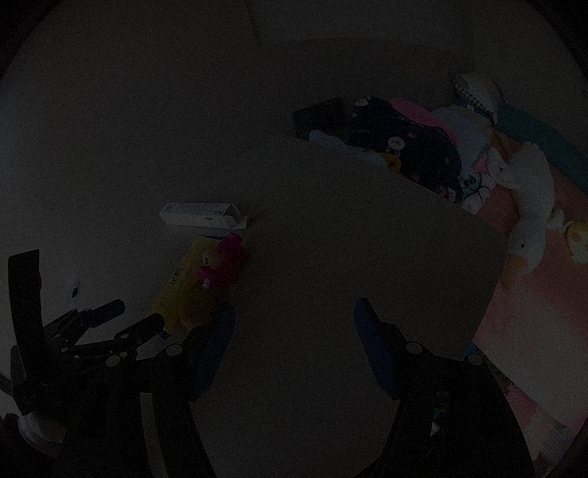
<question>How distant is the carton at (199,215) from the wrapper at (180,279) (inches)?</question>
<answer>Around 3.8 in</answer>
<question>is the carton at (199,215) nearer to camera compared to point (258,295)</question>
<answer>No</answer>
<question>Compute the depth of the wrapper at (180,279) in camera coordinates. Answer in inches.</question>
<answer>Around 9.2 in</answer>
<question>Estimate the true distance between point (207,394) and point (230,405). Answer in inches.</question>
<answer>Around 1.0 in</answer>
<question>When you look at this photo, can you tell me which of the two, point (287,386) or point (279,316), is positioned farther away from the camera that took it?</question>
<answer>Point (279,316)</answer>
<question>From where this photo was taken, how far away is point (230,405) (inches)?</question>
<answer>Around 6.1 in</answer>
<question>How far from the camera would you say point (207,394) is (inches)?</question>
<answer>Around 6.5 in</answer>
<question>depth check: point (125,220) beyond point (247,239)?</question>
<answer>Yes</answer>
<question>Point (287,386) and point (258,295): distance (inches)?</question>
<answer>Around 3.8 in</answer>
